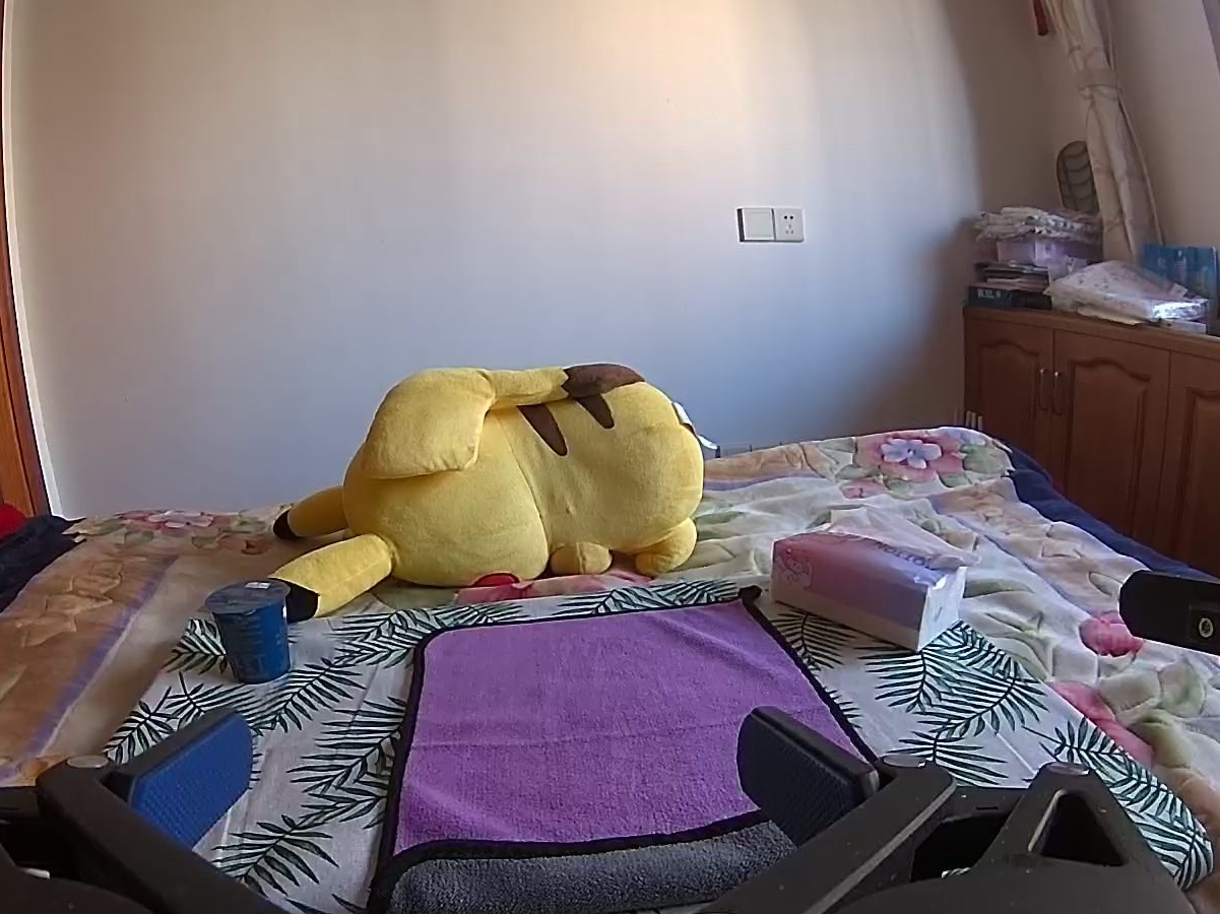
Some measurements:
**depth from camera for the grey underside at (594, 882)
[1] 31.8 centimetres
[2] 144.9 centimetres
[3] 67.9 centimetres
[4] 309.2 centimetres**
1

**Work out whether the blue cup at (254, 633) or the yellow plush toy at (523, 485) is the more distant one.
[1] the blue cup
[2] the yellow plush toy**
2

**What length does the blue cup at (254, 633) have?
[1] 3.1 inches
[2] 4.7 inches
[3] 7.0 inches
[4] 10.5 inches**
1

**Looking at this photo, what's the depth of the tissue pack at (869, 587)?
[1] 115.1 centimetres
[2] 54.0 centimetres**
2

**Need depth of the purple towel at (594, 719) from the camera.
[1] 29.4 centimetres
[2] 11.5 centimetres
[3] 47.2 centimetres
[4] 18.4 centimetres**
3

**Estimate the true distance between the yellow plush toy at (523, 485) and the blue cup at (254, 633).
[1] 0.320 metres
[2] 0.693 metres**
1

